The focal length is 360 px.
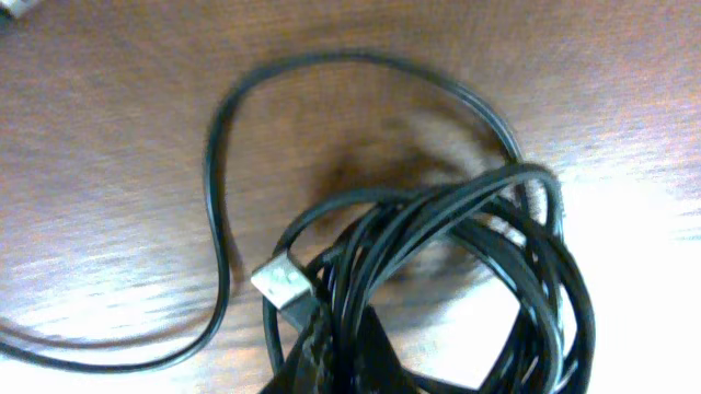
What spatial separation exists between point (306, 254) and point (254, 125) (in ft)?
0.150

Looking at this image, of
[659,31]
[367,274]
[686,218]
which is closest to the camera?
[367,274]

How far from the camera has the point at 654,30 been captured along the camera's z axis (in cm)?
11.4

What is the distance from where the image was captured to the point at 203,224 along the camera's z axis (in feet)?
0.383

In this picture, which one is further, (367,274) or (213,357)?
(213,357)

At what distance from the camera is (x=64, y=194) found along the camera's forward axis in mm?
110

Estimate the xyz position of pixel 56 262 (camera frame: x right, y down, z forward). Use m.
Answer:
(-0.097, 0.021, 0.115)

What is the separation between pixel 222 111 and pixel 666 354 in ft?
0.669

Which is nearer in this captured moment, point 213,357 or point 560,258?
point 560,258

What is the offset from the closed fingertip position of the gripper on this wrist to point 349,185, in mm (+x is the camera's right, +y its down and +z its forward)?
(1, -38, 23)

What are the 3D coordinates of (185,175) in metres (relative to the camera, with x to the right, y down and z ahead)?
(-0.052, -0.007, 0.112)

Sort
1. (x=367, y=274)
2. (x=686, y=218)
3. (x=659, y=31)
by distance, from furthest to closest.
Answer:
1. (x=686, y=218)
2. (x=659, y=31)
3. (x=367, y=274)

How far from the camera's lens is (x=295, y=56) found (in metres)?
0.106

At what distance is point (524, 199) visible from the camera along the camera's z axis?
0.397 feet

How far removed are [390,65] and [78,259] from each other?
119 millimetres

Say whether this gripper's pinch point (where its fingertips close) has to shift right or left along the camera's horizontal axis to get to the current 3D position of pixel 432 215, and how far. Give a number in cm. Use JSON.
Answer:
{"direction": "right", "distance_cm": 2.2}

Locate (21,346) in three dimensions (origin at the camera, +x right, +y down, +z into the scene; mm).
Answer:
(-114, 52, 122)

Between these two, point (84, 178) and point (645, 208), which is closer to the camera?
point (84, 178)

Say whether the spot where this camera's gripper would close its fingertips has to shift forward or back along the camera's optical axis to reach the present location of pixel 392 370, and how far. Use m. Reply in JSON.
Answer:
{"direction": "back", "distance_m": 0.033}

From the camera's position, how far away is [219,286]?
12.2 centimetres

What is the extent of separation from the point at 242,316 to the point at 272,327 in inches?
0.65

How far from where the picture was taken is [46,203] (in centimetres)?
11.0

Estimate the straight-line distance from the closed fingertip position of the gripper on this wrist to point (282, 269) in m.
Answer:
0.023

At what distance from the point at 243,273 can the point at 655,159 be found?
15.2 cm

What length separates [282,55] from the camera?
0.345 ft

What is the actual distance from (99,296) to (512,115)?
152mm

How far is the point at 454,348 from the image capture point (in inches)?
5.53
